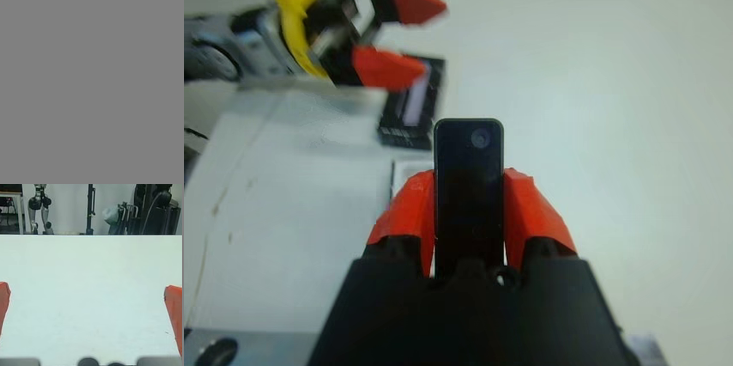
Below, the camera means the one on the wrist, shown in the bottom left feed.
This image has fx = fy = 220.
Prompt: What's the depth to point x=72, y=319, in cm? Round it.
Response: 24 cm.

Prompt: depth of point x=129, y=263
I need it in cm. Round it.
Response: 44 cm.

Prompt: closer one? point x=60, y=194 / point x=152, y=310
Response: Point x=152, y=310.

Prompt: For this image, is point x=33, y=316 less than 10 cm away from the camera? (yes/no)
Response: No.

